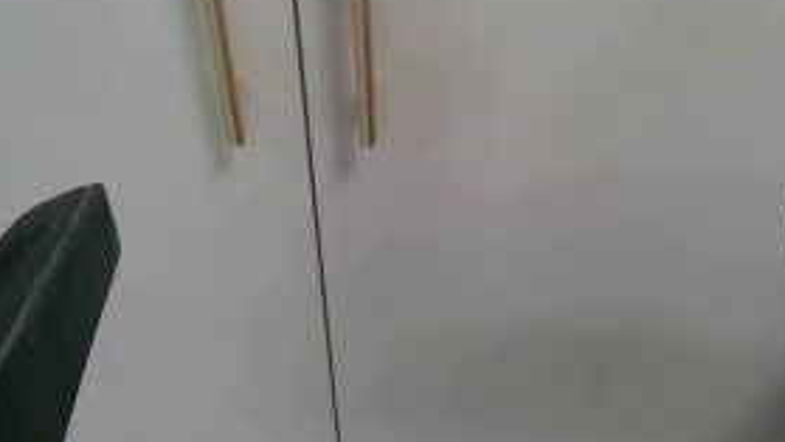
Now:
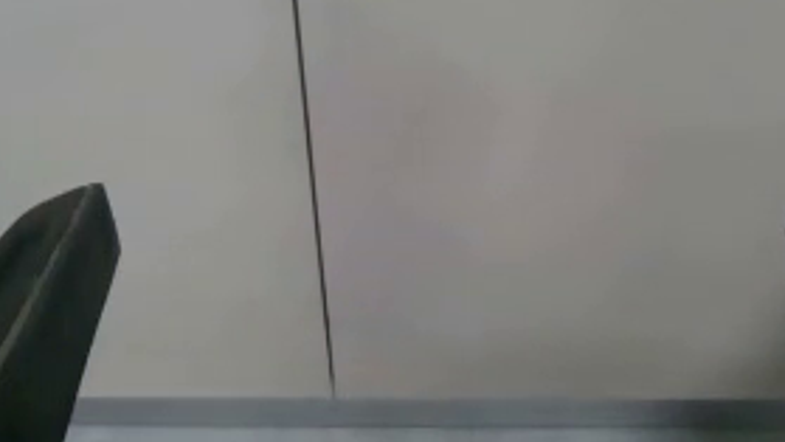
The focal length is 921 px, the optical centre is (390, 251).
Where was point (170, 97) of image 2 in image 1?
[209, 283]
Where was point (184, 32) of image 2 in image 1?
[223, 238]
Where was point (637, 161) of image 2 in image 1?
[604, 329]
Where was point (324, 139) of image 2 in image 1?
[339, 313]
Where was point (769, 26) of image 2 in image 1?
[711, 236]
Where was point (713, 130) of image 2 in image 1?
[667, 308]
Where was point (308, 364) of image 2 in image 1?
out of view
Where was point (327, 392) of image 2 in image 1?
out of view
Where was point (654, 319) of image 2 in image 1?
out of view
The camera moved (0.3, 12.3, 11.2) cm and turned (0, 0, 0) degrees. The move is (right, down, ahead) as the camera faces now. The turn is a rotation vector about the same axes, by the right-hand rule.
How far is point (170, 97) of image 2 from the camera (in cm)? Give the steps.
In image 1: (209, 283)
Lens distortion: small
Corrected for the turn = (209, 283) rotated by (0, 0, 0) degrees = (209, 283)
Shift in y = 283 − 97 = 186 px
Pixels from centre = 283 − 251 = 32 px
Depth = (focal length × move down − pixels from centre × move ahead) / shift = (921 × 12.3 − 32 × 11.2) / 186 = (11328.3 − 358.4) / 186 = 10969.9 / 186 = 59.0 cm
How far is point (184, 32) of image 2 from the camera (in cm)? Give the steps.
In image 1: (223, 238)
Lens distortion: small
Corrected for the turn = (223, 238) rotated by (0, 0, 0) degrees = (223, 238)
Shift in y = 238 − 32 = 206 px
Pixels from centre = 238 − 251 = -13 px
Depth = (focal length × move down − pixels from centre × move ahead) / shift = (921 × 12.3 − (-13) × 11.2) / 206 = (11328.3 − (-145.6)) / 206 = 11473.9 / 206 = 55.7 cm
